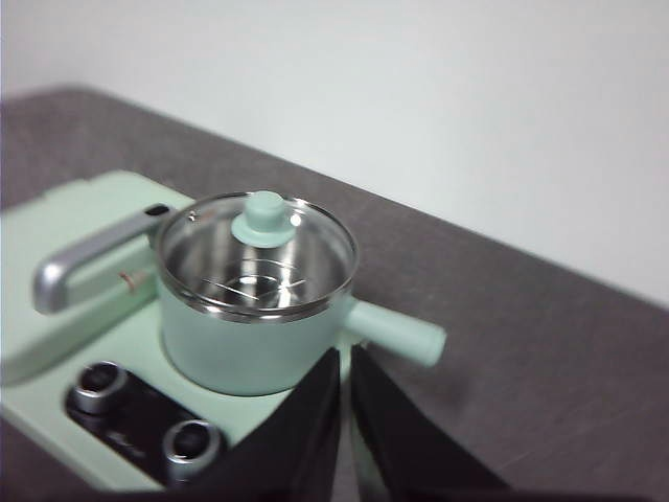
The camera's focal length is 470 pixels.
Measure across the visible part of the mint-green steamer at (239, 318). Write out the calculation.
Real span ≈ 16.8 cm
Edges: (220, 195), (252, 395)
Span in pixels = √((252 - 220)² + (395 - 195)²) = 203 px
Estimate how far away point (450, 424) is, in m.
0.445
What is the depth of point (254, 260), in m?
0.433
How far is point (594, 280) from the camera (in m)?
0.689
